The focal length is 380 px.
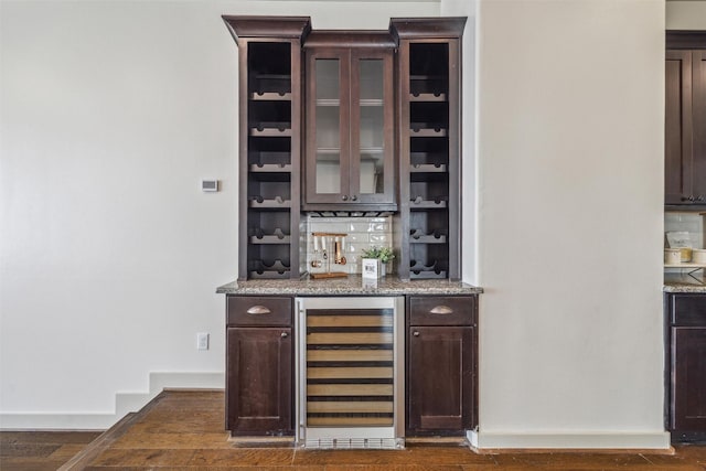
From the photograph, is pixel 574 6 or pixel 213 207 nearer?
pixel 574 6

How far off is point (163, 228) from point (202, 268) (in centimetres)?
41

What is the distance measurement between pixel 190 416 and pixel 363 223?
173 centimetres

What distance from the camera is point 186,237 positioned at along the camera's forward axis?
2.83 m

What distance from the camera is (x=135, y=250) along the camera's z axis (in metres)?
2.82

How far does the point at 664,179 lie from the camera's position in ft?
7.46

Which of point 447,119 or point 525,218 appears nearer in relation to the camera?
point 525,218

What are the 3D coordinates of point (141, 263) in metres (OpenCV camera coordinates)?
(-1.58, 0.21, 2.82)

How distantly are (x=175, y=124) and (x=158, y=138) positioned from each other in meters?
0.17

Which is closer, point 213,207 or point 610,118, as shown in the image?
point 610,118

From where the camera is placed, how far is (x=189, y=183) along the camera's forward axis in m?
2.82

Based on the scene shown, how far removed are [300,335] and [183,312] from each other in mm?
1280

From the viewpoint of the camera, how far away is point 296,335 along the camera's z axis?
205 cm

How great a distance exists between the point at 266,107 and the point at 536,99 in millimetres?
1652

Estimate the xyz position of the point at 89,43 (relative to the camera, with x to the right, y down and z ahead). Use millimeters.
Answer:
(-1957, -1427, 2803)

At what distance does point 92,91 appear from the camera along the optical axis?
9.19 feet

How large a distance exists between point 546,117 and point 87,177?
3.13 m

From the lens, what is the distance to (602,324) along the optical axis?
207 centimetres

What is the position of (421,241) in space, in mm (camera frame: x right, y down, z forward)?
(441, 35, 2408)

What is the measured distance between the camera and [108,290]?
2824mm

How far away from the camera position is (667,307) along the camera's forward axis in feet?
6.81
